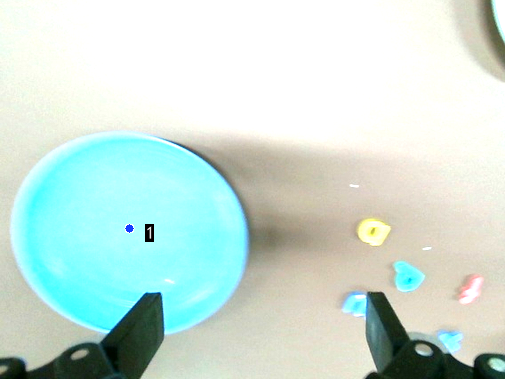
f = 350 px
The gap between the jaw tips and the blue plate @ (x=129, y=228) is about 9 inches.
